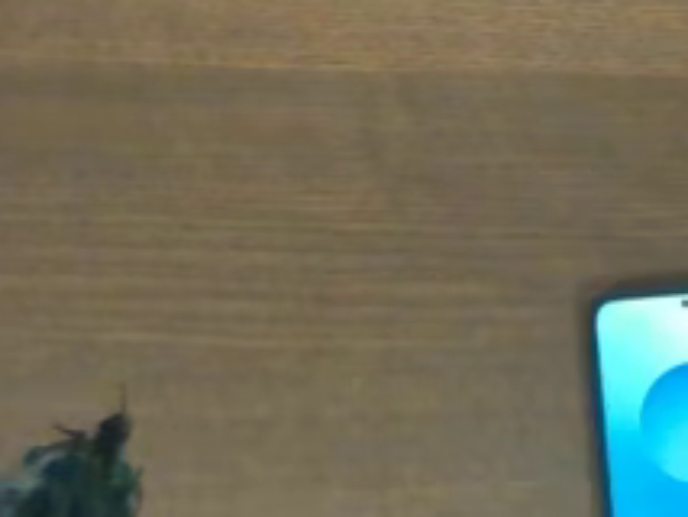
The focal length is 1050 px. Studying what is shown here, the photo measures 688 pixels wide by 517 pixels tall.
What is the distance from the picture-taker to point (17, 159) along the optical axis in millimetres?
406

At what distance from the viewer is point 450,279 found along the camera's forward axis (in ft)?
1.328

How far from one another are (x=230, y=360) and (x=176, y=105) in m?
0.097

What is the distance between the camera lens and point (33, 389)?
0.402m

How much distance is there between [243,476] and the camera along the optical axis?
1.314ft

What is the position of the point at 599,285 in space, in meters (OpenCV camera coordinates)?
(0.100, 0.011, 0.405)

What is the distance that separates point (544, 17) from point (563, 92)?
0.103 ft

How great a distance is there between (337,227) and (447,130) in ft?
0.184

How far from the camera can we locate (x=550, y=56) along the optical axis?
0.409m

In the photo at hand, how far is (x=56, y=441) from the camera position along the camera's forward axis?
1.317 feet

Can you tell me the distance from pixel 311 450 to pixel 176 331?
66 millimetres

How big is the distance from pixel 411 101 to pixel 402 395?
112mm

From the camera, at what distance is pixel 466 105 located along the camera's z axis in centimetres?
40.8

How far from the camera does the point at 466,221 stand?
15.97 inches

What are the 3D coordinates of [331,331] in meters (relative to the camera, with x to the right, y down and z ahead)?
(-0.003, 0.026, 0.403)

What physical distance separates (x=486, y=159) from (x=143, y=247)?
5.14 inches

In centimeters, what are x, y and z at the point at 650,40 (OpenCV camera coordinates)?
(12.5, -8.9, 41.0)

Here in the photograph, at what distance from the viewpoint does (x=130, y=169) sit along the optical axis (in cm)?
40.6
